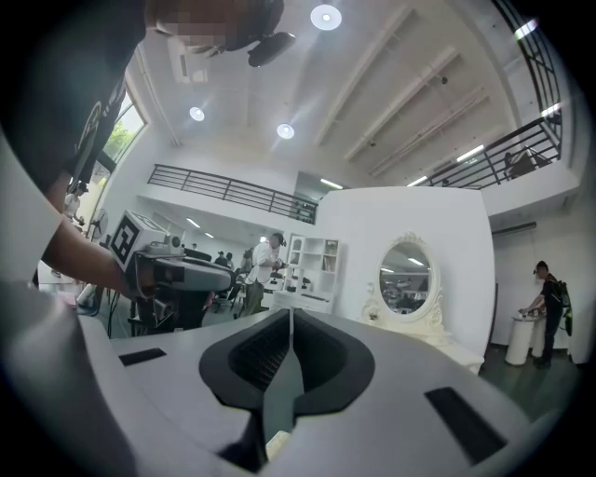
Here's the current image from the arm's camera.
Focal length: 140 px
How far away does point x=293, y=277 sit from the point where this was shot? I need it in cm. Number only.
292.9

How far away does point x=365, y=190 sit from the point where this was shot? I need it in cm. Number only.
254.2

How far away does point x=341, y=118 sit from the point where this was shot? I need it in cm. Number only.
373.5

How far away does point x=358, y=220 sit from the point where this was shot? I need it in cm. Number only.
258.1

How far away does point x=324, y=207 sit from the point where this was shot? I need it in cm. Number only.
430.7

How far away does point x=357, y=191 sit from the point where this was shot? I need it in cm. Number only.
283.5

